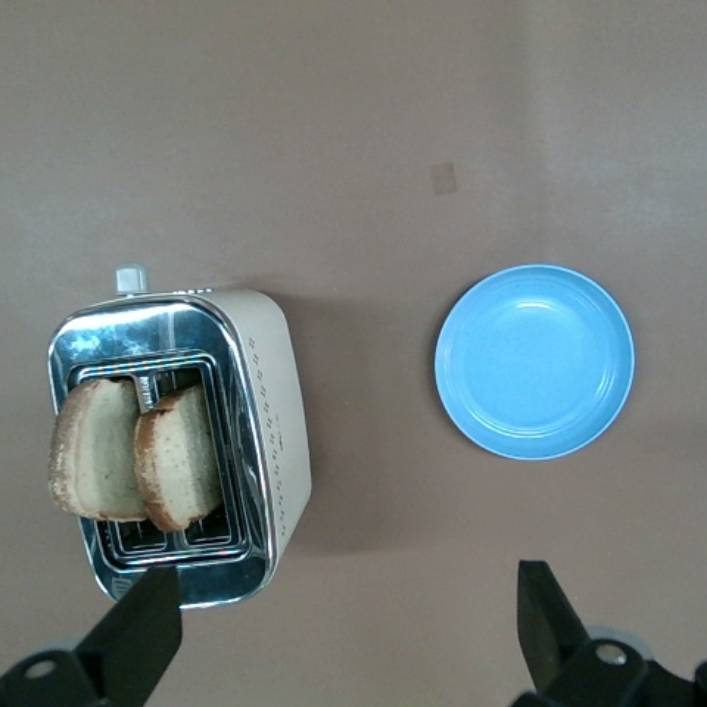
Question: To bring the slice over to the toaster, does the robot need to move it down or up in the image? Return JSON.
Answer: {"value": "up"}

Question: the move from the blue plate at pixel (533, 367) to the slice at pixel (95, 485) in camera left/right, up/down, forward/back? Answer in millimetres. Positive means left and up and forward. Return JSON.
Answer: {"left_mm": 354, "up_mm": -80, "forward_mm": -190}

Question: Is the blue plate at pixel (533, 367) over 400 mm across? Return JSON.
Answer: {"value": false}

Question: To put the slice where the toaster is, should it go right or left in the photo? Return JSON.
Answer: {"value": "right"}

